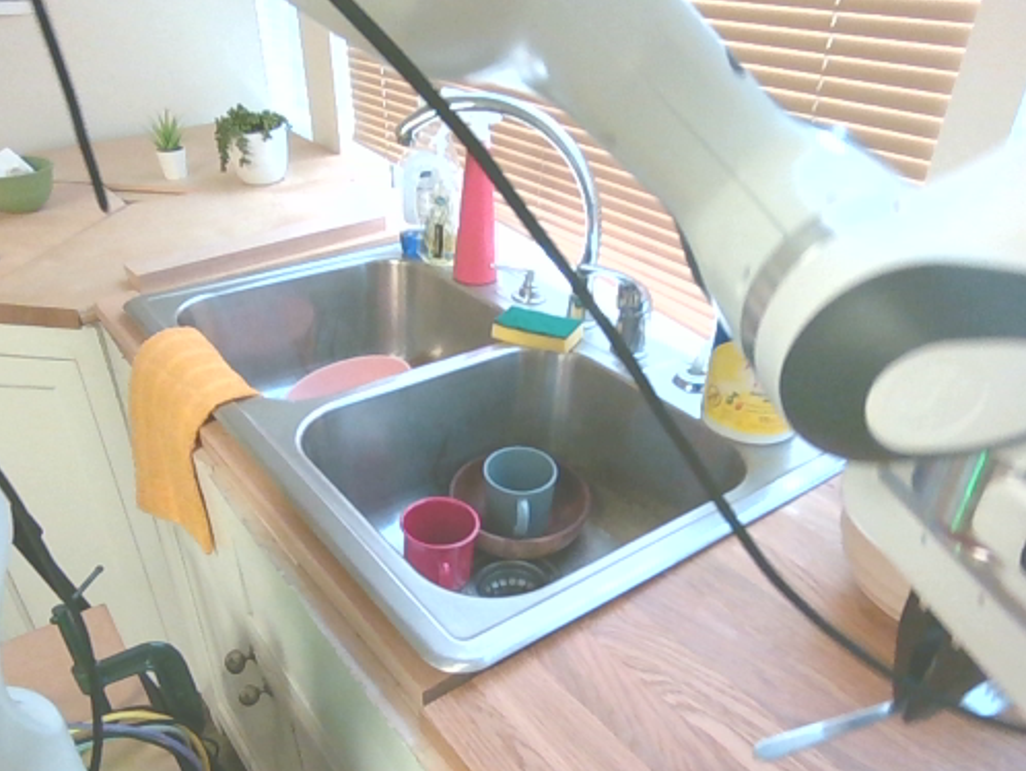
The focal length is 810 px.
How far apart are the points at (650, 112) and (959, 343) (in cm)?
15.3
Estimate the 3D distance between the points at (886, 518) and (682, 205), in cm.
21.7
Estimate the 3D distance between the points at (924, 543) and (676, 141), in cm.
24.6
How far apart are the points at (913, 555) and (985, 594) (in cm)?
5.2
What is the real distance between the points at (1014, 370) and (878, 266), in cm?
5.7
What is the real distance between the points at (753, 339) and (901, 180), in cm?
9.0
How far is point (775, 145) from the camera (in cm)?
35.5
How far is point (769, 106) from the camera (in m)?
0.351
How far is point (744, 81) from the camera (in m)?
0.339
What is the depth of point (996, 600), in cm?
38.2
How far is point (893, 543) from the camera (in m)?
0.454
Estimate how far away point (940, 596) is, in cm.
42.1
